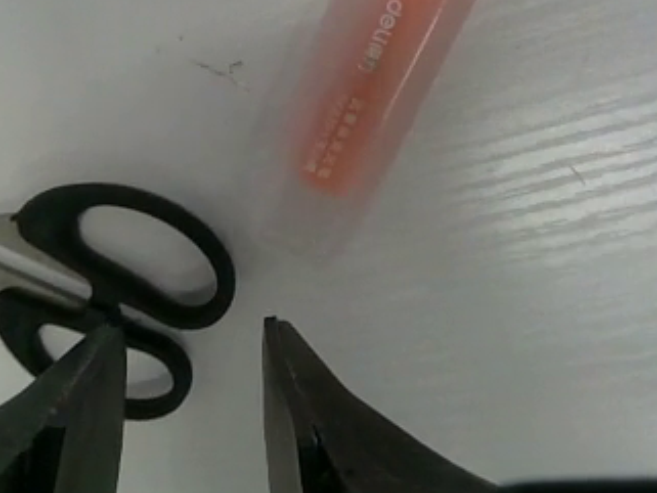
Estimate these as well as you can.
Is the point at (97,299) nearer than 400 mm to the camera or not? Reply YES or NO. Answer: YES
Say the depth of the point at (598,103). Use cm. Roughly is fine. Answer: 17 cm
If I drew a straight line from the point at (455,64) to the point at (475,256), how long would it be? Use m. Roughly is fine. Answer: 0.04 m
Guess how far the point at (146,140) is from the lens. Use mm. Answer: 172 mm
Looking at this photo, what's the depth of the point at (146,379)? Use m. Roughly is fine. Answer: 0.20 m
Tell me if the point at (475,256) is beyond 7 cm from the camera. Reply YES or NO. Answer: YES
